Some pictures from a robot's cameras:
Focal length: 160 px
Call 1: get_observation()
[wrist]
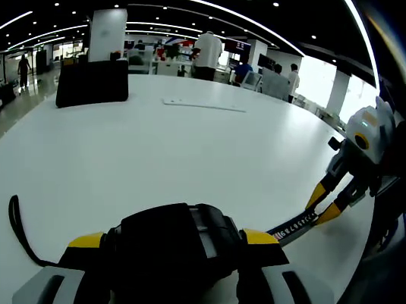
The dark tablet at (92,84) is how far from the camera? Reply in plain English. From the viewpoint of this photo, the dark tablet at (92,84) is 14.0 in away.
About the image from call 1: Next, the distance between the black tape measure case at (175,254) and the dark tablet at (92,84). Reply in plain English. A string stretched from the black tape measure case at (175,254) to the dark tablet at (92,84) would measure 19.4 in.
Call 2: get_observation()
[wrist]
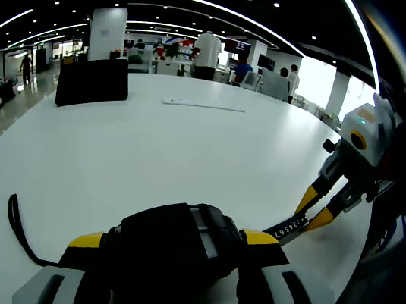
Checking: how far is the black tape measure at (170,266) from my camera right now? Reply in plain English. Along the camera's viewing axis, the black tape measure at (170,266) is 2.1 in out.
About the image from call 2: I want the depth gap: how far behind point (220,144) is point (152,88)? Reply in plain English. How much farther point (152,88) is than point (220,144) from the camera: 8.9 in.
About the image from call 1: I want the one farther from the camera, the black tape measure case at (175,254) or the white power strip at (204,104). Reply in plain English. Of the black tape measure case at (175,254) and the white power strip at (204,104), the one farther from the camera is the white power strip.
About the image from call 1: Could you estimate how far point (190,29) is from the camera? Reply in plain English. The camera sees point (190,29) at a depth of 201.4 in.
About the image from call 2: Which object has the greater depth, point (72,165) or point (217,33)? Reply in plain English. Between point (72,165) and point (217,33), the one lying at greater depth is point (217,33).
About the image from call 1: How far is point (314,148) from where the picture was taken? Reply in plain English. The camera sees point (314,148) at a depth of 16.4 in.
